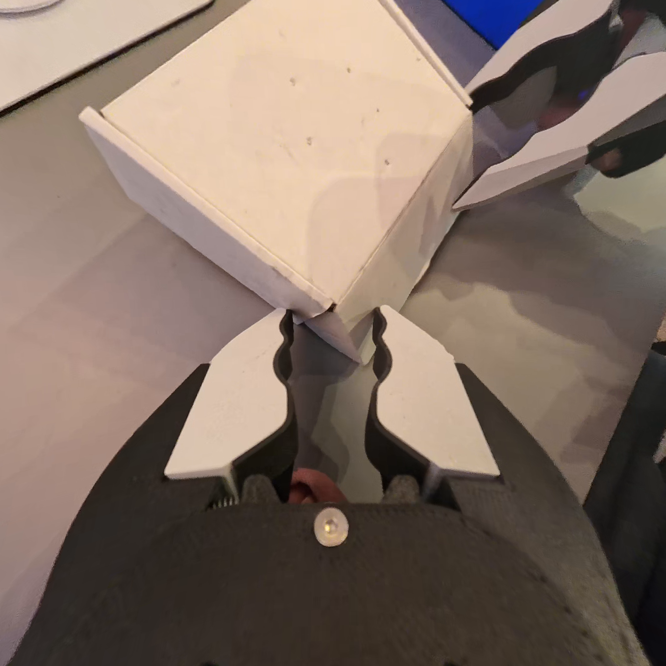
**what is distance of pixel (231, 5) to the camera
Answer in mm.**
Depth: 210 mm.

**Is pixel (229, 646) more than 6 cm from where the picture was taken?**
no

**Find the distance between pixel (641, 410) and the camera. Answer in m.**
0.195 m or so.

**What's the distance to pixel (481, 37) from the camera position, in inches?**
Somewhere near 10.2 in.

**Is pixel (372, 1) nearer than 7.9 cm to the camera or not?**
no

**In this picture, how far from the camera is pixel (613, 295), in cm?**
Close to 21.7 cm.

